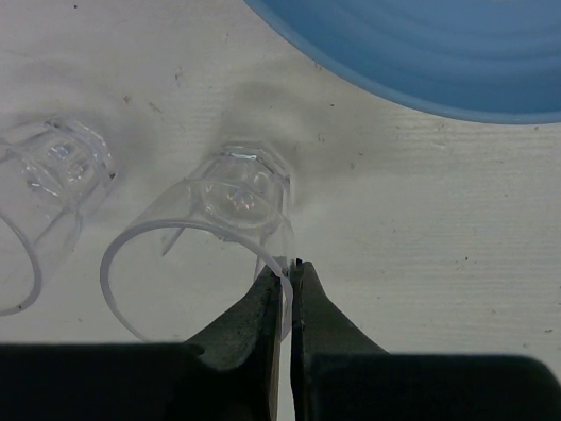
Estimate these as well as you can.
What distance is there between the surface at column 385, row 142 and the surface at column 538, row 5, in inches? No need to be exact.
3 inches

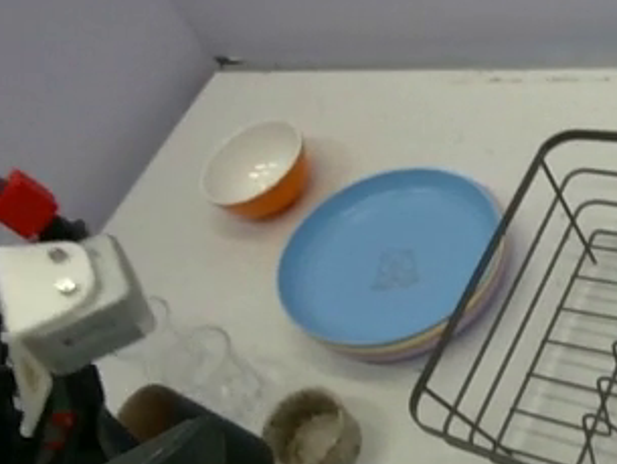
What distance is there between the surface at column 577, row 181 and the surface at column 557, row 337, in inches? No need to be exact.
6 inches

